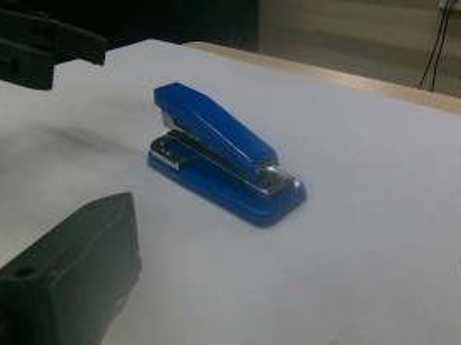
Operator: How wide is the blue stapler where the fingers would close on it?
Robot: 5.6 centimetres
